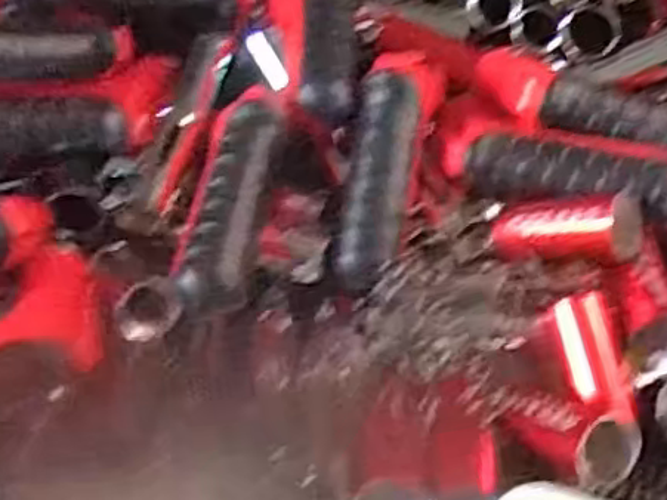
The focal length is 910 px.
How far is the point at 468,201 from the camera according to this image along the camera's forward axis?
1.506 ft

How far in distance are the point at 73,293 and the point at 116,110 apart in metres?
0.109

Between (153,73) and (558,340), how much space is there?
0.265 m

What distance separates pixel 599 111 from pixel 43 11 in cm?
30.9

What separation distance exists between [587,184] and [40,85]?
0.279m

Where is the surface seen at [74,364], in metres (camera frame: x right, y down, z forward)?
(-0.110, 0.049, 0.384)

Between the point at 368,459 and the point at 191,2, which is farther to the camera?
the point at 191,2

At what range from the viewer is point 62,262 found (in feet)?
1.440

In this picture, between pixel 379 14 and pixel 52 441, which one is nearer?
pixel 52 441

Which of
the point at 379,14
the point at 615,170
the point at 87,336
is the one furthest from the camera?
the point at 379,14

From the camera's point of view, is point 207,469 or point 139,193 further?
point 139,193

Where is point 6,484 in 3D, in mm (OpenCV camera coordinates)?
(-144, 103, 397)

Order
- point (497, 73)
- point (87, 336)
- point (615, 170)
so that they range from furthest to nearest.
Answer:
1. point (497, 73)
2. point (615, 170)
3. point (87, 336)

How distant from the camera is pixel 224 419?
0.417 m

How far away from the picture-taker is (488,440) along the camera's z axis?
39.8 centimetres

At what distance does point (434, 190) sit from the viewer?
46.8 cm

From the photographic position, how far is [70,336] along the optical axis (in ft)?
1.262

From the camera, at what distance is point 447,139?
45.7cm

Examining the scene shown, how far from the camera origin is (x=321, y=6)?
0.479m

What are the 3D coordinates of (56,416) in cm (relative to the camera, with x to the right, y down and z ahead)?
(-12.6, 7.6, 41.0)

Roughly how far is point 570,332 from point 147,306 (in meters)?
0.194

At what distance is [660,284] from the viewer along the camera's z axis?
419 millimetres

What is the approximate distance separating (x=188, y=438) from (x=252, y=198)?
115mm
